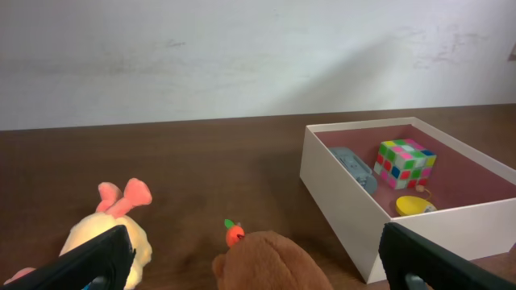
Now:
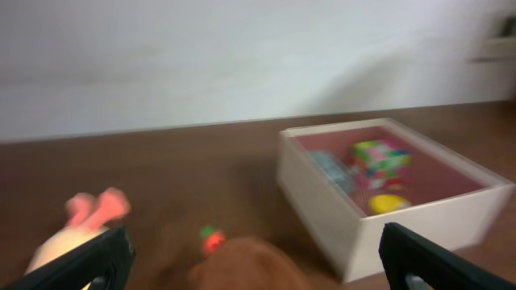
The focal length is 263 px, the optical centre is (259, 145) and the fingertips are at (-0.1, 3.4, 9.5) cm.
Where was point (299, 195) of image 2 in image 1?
[320, 192]
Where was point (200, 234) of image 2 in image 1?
[222, 224]
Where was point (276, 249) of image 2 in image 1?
[296, 245]
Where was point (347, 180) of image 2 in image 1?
[369, 180]
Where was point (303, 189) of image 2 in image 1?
[325, 186]
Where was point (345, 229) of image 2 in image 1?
[370, 230]
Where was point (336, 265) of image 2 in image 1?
[360, 265]
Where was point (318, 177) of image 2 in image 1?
[342, 175]
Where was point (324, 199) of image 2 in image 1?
[348, 197]
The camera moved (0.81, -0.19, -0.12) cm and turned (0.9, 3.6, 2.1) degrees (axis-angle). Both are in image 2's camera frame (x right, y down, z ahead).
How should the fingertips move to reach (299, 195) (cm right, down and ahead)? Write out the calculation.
Match in image 1: (320, 192)
Lens distortion: small
Without the rotation = (320, 192) rotated by (-0.9, -3.6, -2.1) degrees = (305, 194)
Parallax in x = 305 − 299 = 6 px, too small to triangulate
Depth by eye ≈ 35.6 cm
Right of the camera = (x − centre x) × depth ÷ focal length = (299 − 259) × 35.6 ÷ 263 = 5.4 cm
Down from the camera = (y − centre y) × depth ÷ focal length = (195 − 145) × 35.6 ÷ 263 = 6.8 cm
From the fingertips = (right, down, depth) − fingertips = (5.4, 6.8, 35.6) − (-0.1, 3.4, 9.5) = (5.5, 3.4, 26.1) cm
Between the fingers? no
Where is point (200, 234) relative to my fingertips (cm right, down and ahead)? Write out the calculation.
Match in image 1: (222, 224)
Lens distortion: small
Without the rotation = (222, 224) rotated by (-0.9, -3.6, -2.1) degrees = (208, 231)
Parallax in x = 208 − 200 = 8 px, too small to triangulate
Depth by eye ≈ 33.1 cm
Right of the camera = (x − centre x) × depth ÷ focal length = (200 − 259) × 33.1 ÷ 263 = -7.4 cm
Down from the camera = (y − centre y) × depth ÷ focal length = (234 − 145) × 33.1 ÷ 263 = 11.2 cm
From the fingertips = (right, down, depth) − fingertips = (-7.4, 11.2, 33.1) − (-0.1, 3.4, 9.5) = (-7.3, 7.8, 23.6) cm
Between the fingers? no
